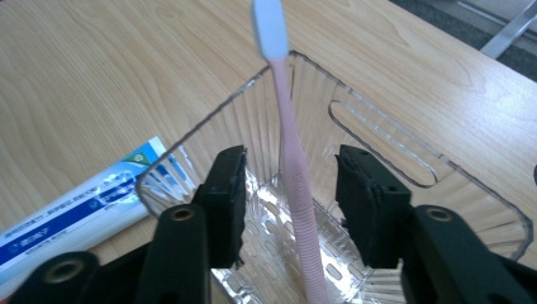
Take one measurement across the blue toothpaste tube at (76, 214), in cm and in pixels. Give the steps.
Actual size ≈ 4.1 cm
Opposite edges: (64, 195), (95, 244)
Size in pixels = √((95 − 64)² + (244 − 195)²) = 58 px
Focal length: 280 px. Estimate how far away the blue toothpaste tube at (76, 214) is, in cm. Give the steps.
Distance = focal length × actual size / size in pixels = 280 × 4.1 / 58 = 19.8 cm
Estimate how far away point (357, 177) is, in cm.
8.4
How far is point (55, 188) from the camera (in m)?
0.220
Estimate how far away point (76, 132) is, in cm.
24.3
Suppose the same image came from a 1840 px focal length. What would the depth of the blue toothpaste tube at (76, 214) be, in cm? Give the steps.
Distance = focal length × actual size / size in pixels = 1840 × 4.1 / 58 = 130.1 cm
